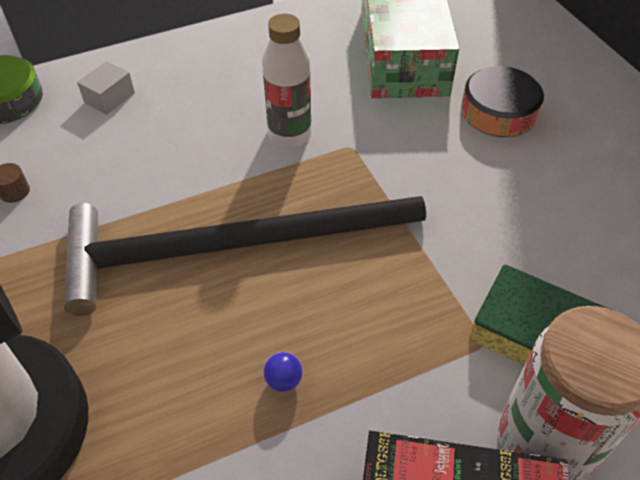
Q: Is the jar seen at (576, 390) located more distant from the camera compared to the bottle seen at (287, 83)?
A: No.
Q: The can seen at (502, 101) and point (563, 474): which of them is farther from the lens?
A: The can seen at (502, 101).
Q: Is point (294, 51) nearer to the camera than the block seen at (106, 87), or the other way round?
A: Point (294, 51).
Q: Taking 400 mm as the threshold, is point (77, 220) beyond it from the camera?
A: Yes.
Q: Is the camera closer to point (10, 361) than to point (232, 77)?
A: Yes.
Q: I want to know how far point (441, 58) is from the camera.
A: 748 mm.
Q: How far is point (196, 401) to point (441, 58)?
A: 443 mm.
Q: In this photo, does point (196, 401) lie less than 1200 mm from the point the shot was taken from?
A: Yes.
